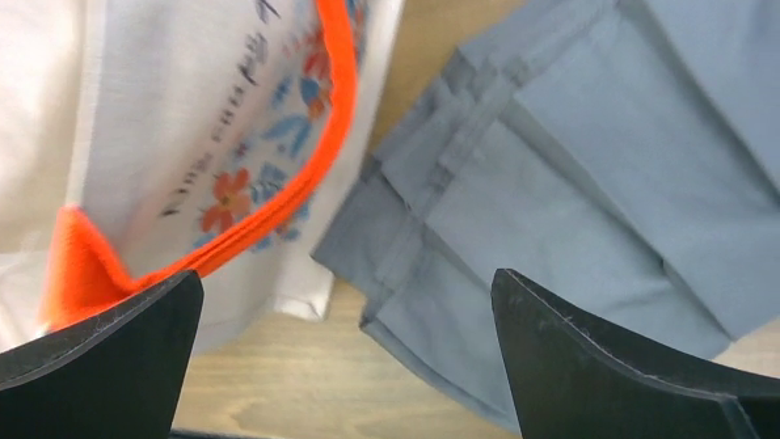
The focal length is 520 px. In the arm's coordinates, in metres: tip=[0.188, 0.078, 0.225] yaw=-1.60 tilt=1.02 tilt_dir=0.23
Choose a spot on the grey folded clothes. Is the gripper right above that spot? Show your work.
Grey folded clothes: at (597, 160)
Where the gripper would land: (468, 273)
Offset right in the picture ≈ 0.073 m
Offset up in the picture ≈ 0.058 m
Picture right, in the arm's axes = (cos(yaw), sin(yaw)) = (cos(-1.60), sin(-1.60)) = (-0.029, -1.000)
Picture up, in the arm's axes = (-sin(yaw), cos(yaw)) = (1.000, -0.029)
Move = offset right × picture right + offset up × picture up = 0.073 × (-0.029, -1.000) + 0.058 × (1.000, -0.029) = (0.056, -0.075) m
New position = tip + move = (0.188, 0.078) + (0.056, -0.075) = (0.244, 0.003) m
Length of the move = √(0.056² + (-0.075)²) = 0.094 m
Lined up (within 0.02 m)? 0.094 ≥ 0.02, so no
